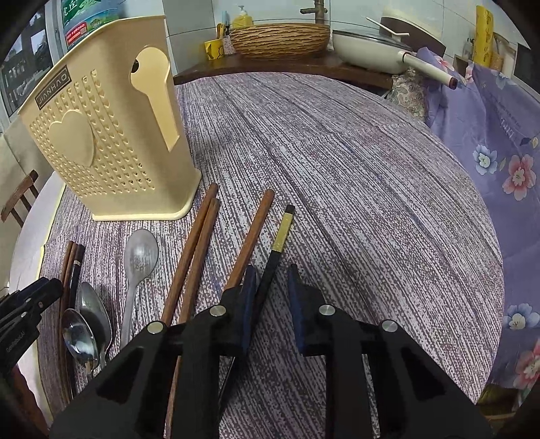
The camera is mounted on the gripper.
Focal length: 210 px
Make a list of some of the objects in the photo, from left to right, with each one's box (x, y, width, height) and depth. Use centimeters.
metal spoon: [120, 229, 39, 120]; 12.8 cm
brown wooden chopstick: [161, 183, 58, 143]; 12.3 cm
brown wooden chopstick: [165, 198, 55, 239]; 12.0 cm
yellow cup: [204, 39, 21, 21]; 70.3 cm
black chopstick: [218, 205, 77, 214]; 9.5 cm
brown wooden chopstick: [224, 189, 51, 101]; 12.9 cm

